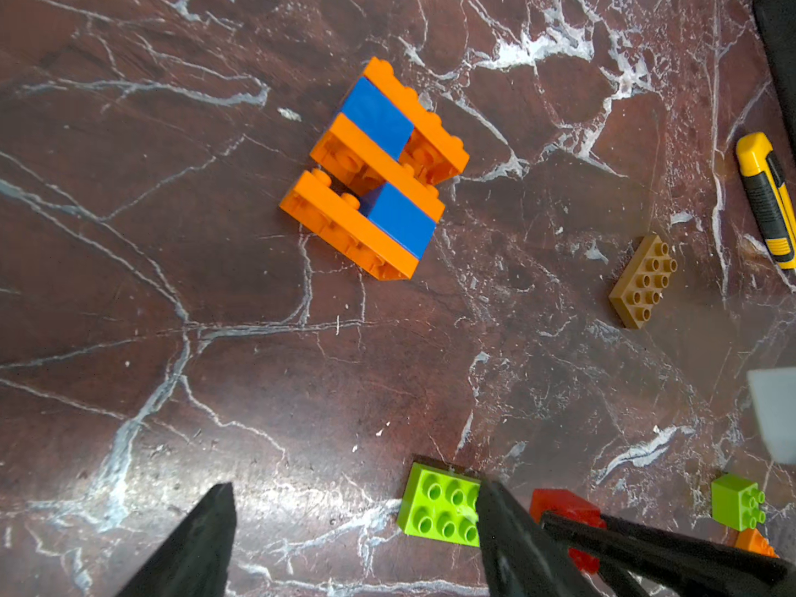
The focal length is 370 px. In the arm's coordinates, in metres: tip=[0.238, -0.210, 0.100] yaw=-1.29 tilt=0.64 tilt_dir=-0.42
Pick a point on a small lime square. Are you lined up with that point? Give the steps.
Small lime square: at (739, 500)
Spot straight below the gripper: (272, 403)
Gap right in the picture ≈ 0.387 m
Gap up in the picture ≈ -0.117 m
Picture right, in the arm's axes = (cos(yaw), sin(yaw)) = (cos(-1.29), sin(-1.29)) = (0.277, -0.961)
Picture up, in the arm's axes = (-sin(yaw), cos(yaw)) = (0.961, 0.277)
Move = gap right × picture right + gap up × picture up = 0.387 × (0.277, -0.961) + (-0.117) × (0.961, 0.277) = (-0.005, -0.404) m
Target = tip + move = (0.238, -0.210) + (-0.005, -0.404) = (0.233, -0.614) m
Distance to move = √((-0.005)² + (-0.404)²) = 0.404 m
Lined up (within 0.02 m)? 0.404 ≥ 0.02, so no
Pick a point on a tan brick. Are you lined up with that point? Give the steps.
Tan brick: at (643, 282)
Spot straight below the gripper: (272, 403)
Gap right in the picture ≈ 0.266 m
Gap up in the picture ≈ 0.055 m
Picture right, in the arm's axes = (cos(yaw), sin(yaw)) = (cos(-1.29), sin(-1.29)) = (0.277, -0.961)
Picture up, in the arm's axes = (-sin(yaw), cos(yaw)) = (0.961, 0.277)
Move = gap right × picture right + gap up × picture up = 0.266 × (0.277, -0.961) + 0.055 × (0.961, 0.277) = (0.127, -0.240) m
Target = tip + move = (0.238, -0.210) + (0.127, -0.240) = (0.365, -0.450) m
Distance to move = √(0.127² + (-0.240)²) = 0.272 m
Lined up (within 0.02 m)? 0.272 ≥ 0.02, so no
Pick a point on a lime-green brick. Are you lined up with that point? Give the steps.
Lime-green brick: at (443, 509)
Spot straight below the gripper: (272, 403)
Gap right in the picture ≈ 0.091 m
Gap up in the picture ≈ -0.061 m
Picture right, in the arm's axes = (cos(yaw), sin(yaw)) = (cos(-1.29), sin(-1.29)) = (0.277, -0.961)
Picture up, in the arm's axes = (-sin(yaw), cos(yaw)) = (0.961, 0.277)
Move = gap right × picture right + gap up × picture up = 0.091 × (0.277, -0.961) + (-0.061) × (0.961, 0.277) = (-0.033, -0.104) m
Target = tip + move = (0.238, -0.210) + (-0.033, -0.104) = (0.205, -0.314) m
Distance to move = √((-0.033)² + (-0.104)²) = 0.109 m
Lined up (within 0.02 m)? 0.109 ≥ 0.02, so no
